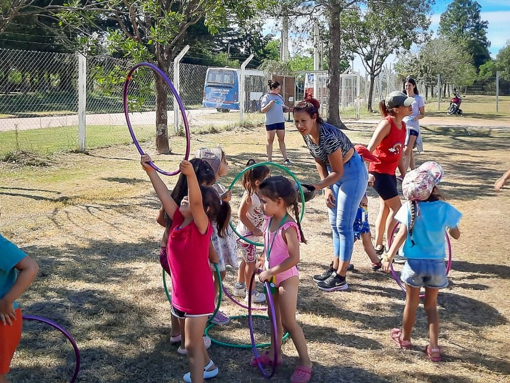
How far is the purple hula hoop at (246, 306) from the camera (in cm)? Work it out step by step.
Opposite edges: (222, 288), (266, 310)
Physical size ≈ 41.7 cm
Size in pixels = √((266 − 222)² + (310 − 288)²) = 49 px
Focal length ≈ 560 px
Distance from the camera = focal length × physical size / size in pixels = 560 × 41.7 / 49 = 476.6 cm
